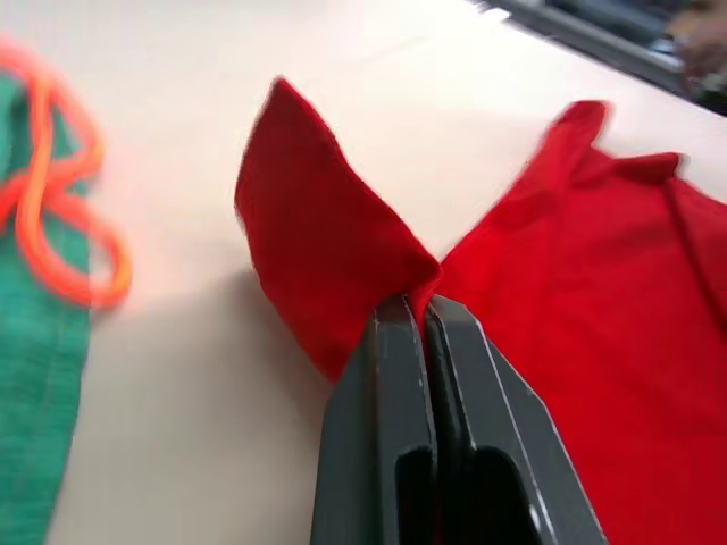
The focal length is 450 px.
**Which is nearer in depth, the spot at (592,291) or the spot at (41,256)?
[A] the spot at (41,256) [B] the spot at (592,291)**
A

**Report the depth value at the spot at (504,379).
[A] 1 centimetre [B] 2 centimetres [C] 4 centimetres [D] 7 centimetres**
D

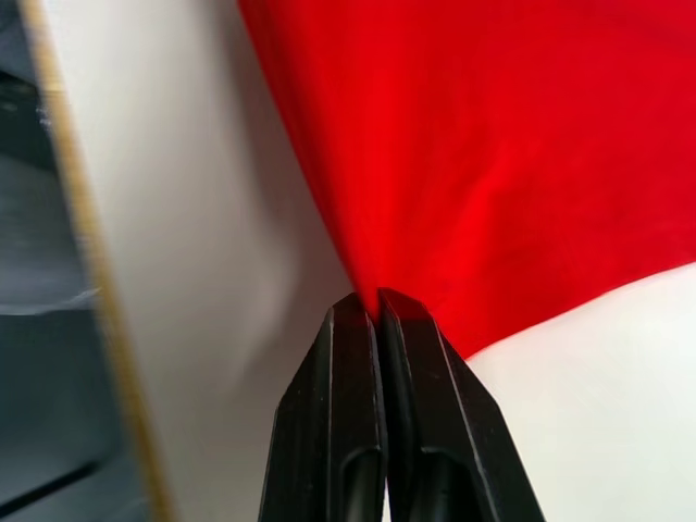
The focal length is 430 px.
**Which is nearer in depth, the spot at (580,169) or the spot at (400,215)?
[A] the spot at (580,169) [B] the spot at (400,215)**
B

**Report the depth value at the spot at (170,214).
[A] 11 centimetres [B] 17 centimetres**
A

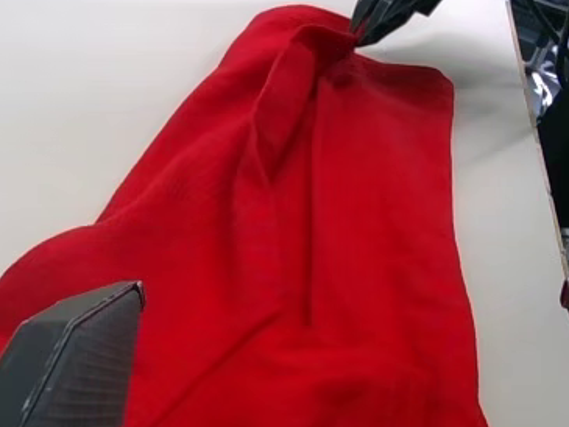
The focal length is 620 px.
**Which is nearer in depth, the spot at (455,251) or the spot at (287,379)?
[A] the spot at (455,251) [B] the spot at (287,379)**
B

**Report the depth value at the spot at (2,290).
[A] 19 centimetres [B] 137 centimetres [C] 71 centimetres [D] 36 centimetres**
A

